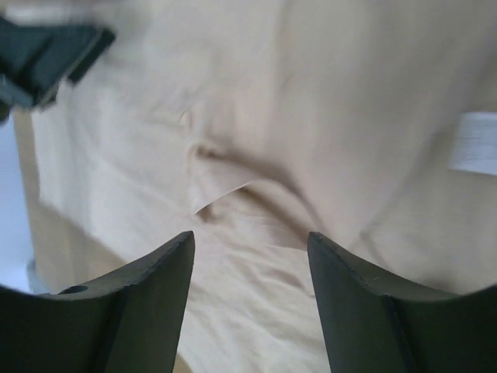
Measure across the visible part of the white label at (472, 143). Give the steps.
True size ≈ 3.1 cm
Edge pixels: (472, 113), (472, 171)
Size in pixels = 171 - 113 = 58 px
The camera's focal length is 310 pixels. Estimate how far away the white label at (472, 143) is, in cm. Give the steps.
Distance = focal length · true size / size in pixels = 310 · 3.1 / 58 = 16.6 cm
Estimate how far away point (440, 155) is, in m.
0.170
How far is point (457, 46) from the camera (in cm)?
14.8
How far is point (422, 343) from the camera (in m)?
0.051
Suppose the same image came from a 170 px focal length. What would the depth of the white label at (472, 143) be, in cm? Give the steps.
Distance = focal length · true size / size in pixels = 170 · 3.1 / 58 = 9.1 cm
